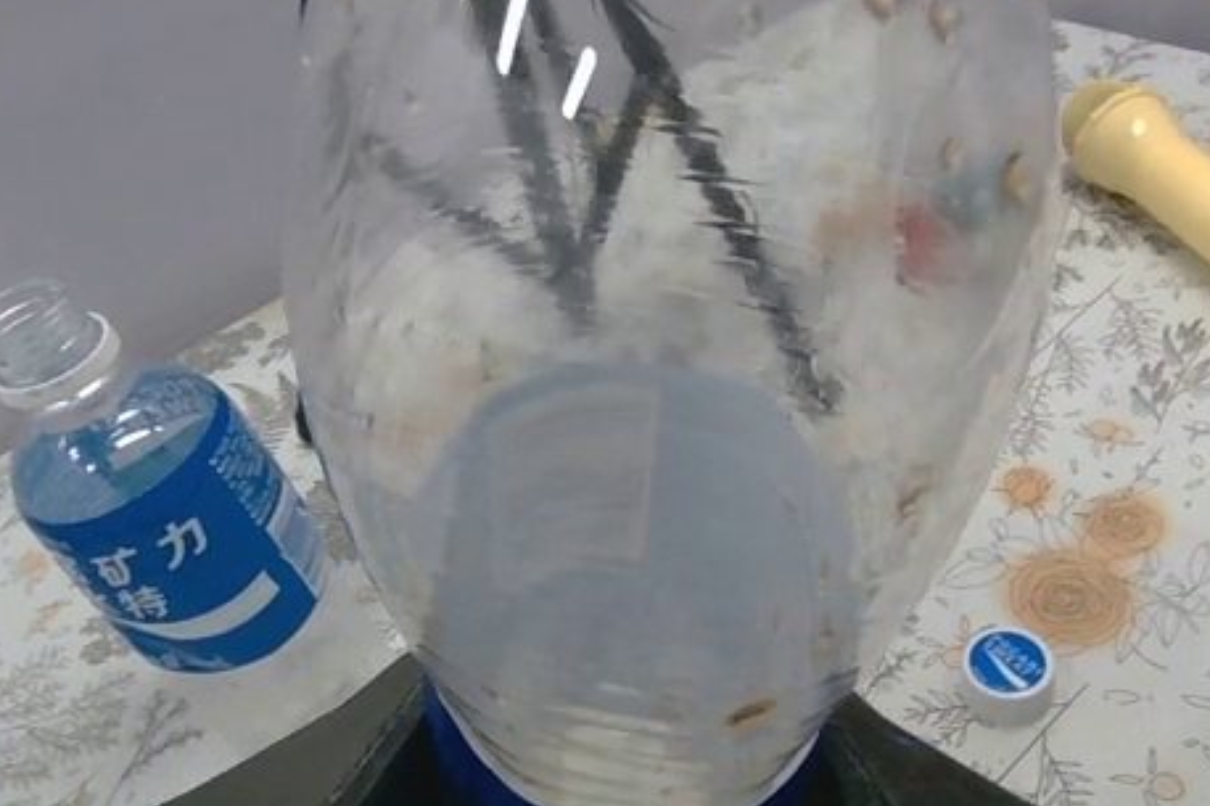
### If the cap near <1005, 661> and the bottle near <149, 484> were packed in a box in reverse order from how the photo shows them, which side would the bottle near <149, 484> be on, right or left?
Right

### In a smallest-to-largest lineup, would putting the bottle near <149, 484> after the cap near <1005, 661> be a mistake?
No

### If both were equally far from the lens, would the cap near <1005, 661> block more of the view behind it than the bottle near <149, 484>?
No

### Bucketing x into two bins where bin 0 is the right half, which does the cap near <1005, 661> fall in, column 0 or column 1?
Column 0

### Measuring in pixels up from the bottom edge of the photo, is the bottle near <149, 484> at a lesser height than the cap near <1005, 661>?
No

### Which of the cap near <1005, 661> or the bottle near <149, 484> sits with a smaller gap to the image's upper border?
The bottle

